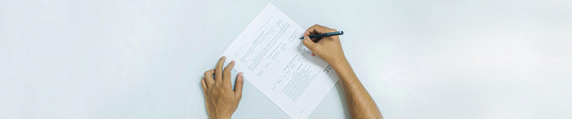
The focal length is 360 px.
I want to know how far the pen at (325, 35) is from the camera. Report lengths in m.
=> 1.069 m.
